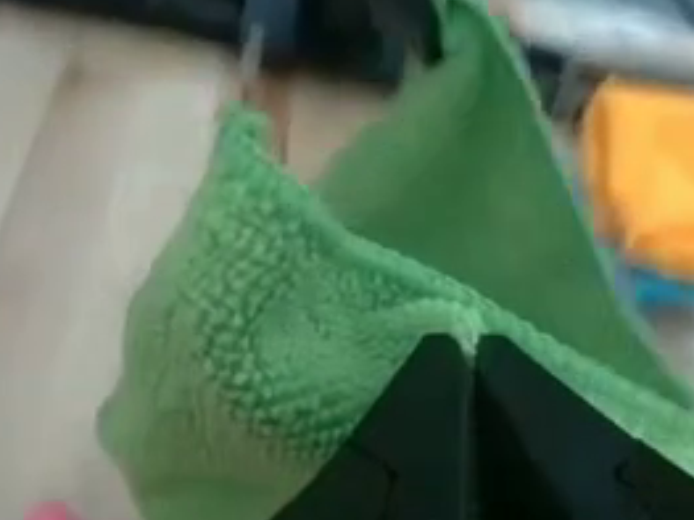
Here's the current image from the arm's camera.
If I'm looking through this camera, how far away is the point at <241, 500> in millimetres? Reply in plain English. That's 120mm.
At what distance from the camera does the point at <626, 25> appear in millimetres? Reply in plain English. About 731mm from the camera.
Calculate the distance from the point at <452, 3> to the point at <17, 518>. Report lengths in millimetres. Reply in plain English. Roughly 273mm.
